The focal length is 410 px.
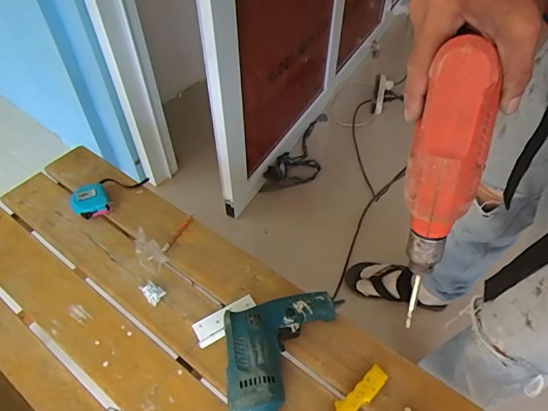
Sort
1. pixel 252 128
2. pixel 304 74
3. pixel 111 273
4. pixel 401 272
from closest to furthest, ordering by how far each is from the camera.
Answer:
1. pixel 111 273
2. pixel 401 272
3. pixel 252 128
4. pixel 304 74

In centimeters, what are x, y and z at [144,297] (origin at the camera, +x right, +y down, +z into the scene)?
(-21.1, 15.0, 66.2)

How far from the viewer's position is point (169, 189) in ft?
4.620

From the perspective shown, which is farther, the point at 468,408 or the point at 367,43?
the point at 367,43

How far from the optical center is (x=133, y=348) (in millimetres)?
612

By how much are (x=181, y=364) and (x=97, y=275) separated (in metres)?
0.223

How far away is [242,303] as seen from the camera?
0.653 metres

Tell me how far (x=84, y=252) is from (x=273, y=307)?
0.372 m

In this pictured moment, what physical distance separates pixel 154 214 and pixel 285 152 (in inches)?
28.93

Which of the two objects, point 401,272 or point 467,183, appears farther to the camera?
point 401,272

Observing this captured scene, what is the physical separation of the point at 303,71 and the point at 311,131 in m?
0.226

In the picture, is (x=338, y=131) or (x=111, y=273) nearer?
(x=111, y=273)

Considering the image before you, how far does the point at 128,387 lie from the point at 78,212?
0.351 meters

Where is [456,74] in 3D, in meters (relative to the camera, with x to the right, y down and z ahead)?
(0.136, -0.098, 0.303)

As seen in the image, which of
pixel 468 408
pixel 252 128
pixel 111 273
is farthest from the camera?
pixel 252 128

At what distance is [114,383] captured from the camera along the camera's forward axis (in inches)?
22.75

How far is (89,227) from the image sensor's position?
764 mm

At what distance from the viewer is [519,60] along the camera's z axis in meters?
0.310

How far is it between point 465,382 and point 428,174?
1.658 feet

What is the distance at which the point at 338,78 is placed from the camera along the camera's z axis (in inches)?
67.82

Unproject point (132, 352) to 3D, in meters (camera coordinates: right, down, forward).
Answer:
(-0.211, 0.220, 0.608)

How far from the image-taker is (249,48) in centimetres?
100.5

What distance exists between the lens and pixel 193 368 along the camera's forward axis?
0.602m
